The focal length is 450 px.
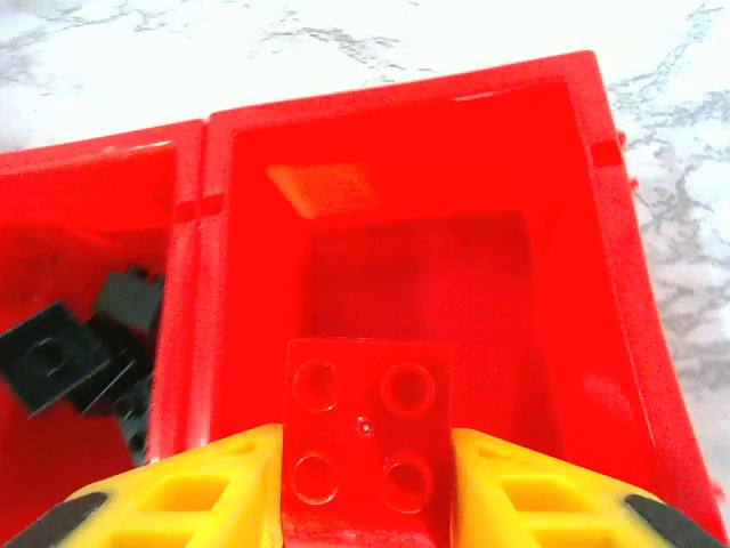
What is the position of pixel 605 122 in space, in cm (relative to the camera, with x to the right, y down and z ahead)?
(6.4, -4.2, 11.9)

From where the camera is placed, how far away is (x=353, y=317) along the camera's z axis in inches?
7.67

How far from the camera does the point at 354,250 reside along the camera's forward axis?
203 mm

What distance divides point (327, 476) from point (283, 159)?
107 mm

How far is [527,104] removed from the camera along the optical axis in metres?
0.131

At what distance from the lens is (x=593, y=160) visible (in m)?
0.117

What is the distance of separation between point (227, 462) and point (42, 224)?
17.1cm

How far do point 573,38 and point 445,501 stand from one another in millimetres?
229

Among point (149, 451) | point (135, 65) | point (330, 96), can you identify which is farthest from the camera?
point (135, 65)

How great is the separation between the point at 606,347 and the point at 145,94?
275 mm

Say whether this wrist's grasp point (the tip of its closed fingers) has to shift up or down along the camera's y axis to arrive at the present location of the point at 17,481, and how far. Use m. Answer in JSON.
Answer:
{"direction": "down", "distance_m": 0.049}

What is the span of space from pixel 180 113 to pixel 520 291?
208 millimetres

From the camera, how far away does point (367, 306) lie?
195 mm

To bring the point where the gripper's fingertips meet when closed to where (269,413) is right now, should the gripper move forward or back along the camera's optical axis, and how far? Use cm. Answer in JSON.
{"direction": "forward", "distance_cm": 5.4}

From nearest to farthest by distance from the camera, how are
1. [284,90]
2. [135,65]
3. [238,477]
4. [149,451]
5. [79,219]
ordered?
[238,477]
[149,451]
[79,219]
[284,90]
[135,65]

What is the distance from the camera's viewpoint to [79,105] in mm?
274

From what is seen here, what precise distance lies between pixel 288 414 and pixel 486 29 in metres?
0.228

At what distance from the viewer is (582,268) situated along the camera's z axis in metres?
0.130

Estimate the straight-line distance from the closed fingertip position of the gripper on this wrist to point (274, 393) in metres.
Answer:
0.068

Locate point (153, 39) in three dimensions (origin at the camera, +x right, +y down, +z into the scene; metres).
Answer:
(-0.132, -0.149, 0.278)

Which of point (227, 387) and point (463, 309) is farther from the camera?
point (463, 309)

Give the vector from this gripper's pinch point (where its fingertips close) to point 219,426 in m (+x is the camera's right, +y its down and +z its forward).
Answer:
(-0.038, 0.003, 0.023)

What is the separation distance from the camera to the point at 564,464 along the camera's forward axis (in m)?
0.073

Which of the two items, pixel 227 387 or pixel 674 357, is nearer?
pixel 227 387

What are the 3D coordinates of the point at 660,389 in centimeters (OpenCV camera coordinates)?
(6.6, 2.5, 9.9)

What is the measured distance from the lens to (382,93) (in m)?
0.136

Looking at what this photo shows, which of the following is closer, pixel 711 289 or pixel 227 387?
pixel 227 387
